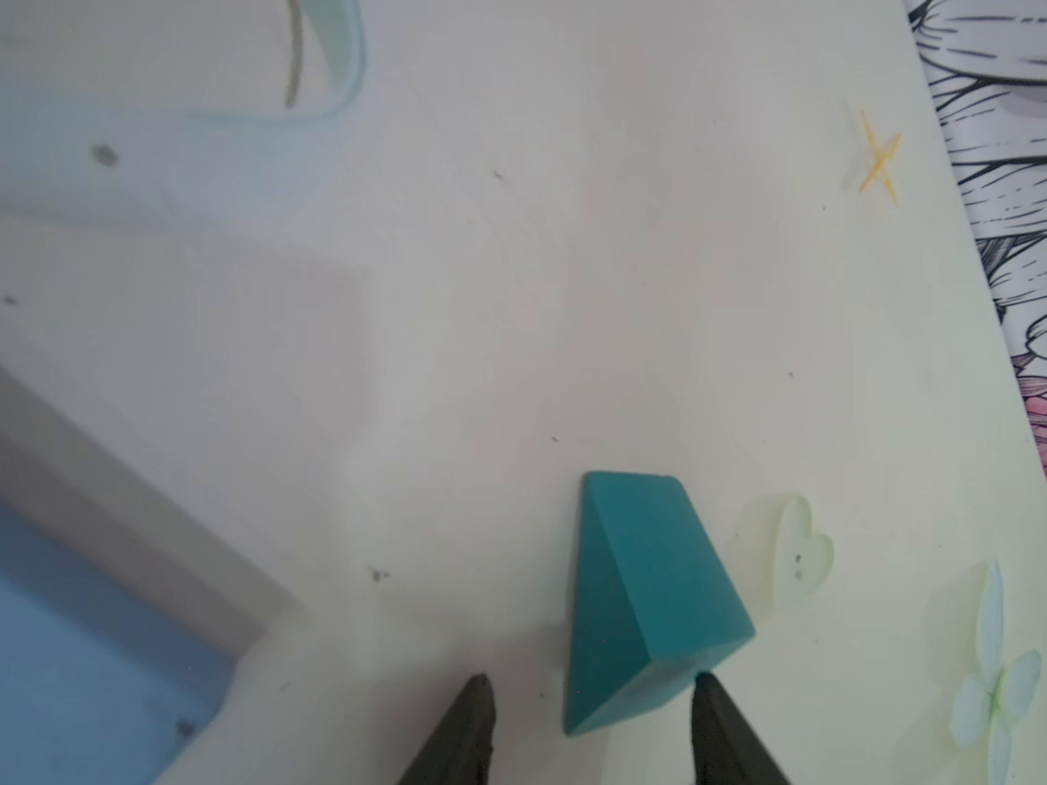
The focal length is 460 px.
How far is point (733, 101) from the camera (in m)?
0.129
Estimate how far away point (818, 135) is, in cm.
15.0
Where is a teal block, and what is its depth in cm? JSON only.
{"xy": [660, 610], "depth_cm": 9.5}
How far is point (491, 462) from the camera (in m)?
0.095
